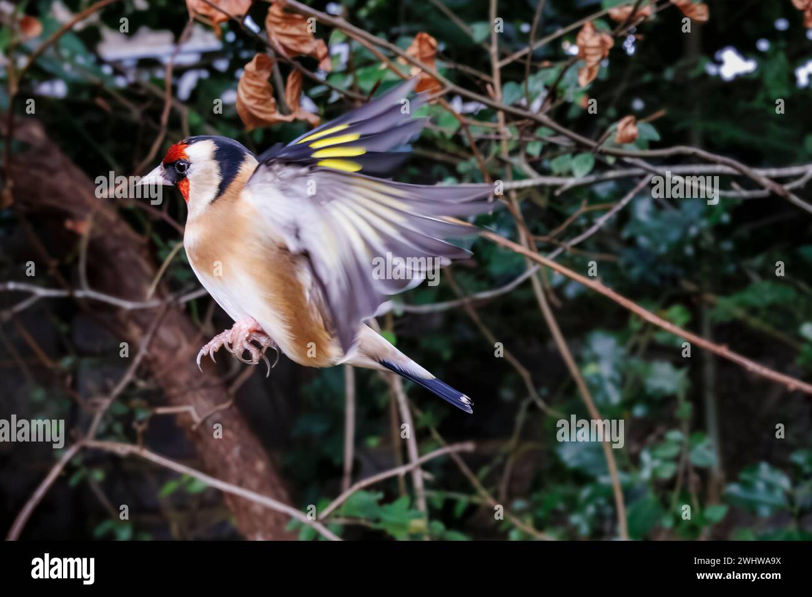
- range offset the spot at pixel (782, 408) behind the bare twig near (393, 474): 0.384 m.
- the thin branch near (211, 483) vs the bird near (320, 236) nearer camera: The bird.
- distance camera to the thick tree trunk near (172, 336): 0.602 m.
